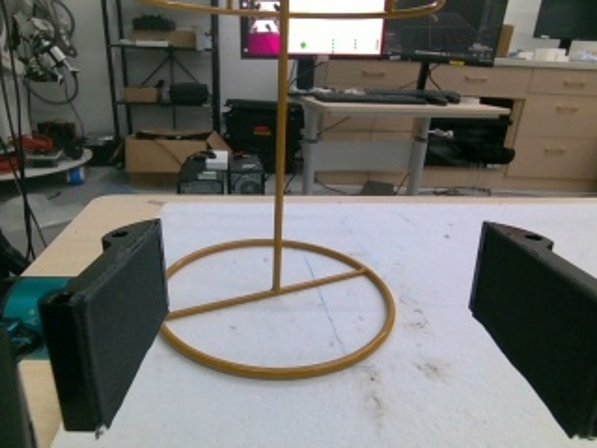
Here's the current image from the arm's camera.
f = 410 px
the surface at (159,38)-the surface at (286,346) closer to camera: the surface at (286,346)
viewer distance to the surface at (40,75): 2.4 meters
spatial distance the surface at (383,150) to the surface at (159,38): 1.9 meters
